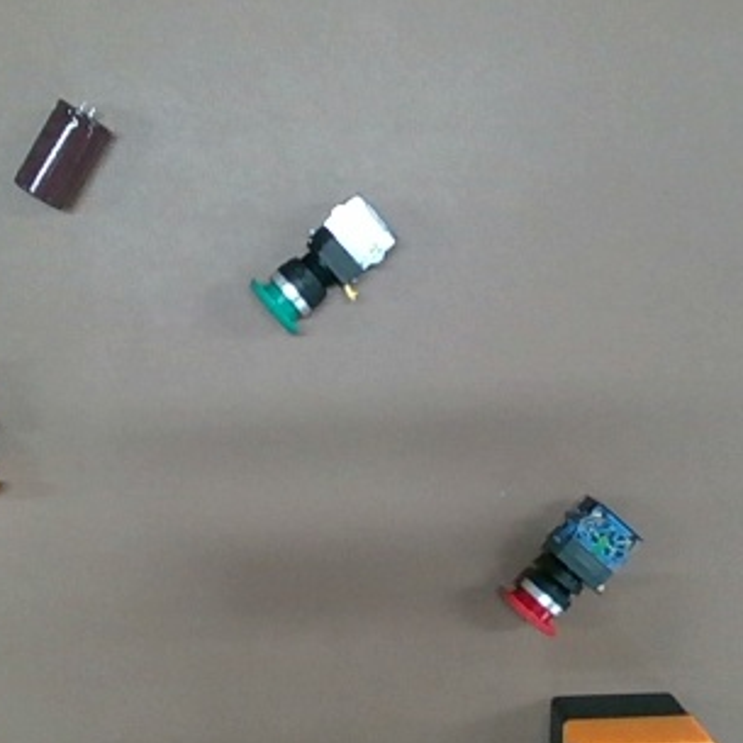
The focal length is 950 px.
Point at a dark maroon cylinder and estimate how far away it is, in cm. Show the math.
Position in the image: (66, 152)
Edge pixels: (38, 199), (90, 111)
Apparent size = sqrt((90 - 38)**2 + (199 - 111)**2) = 102 px
Physical size ~ 5.4 cm
Depth = focal length * physical size / apparent size = 950 * 5.4 / 102 = 50.3 cm
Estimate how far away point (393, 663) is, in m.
0.570
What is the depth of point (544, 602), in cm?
53.5
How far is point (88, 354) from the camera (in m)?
0.538
